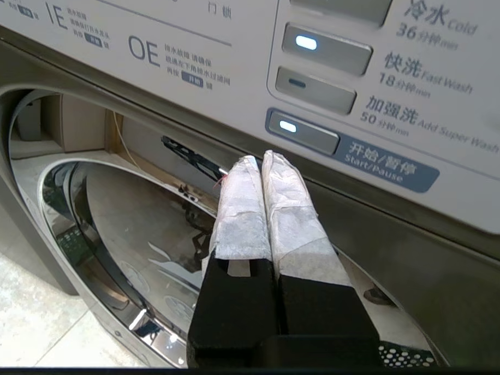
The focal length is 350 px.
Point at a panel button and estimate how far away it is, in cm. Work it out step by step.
Pixel: (337, 52)
Edge pixels: (284, 35), (368, 62)
Size in pixels = sqrt((368 - 284)**2 + (62 - 35)**2) = 88 px
Actual size ~ 2.8 cm
Distance from the camera = focal length * actual size / size in pixels = 350 * 2.8 / 88 = 11.1 cm
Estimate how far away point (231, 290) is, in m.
0.076
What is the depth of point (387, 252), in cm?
16.6
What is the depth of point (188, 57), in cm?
14.3
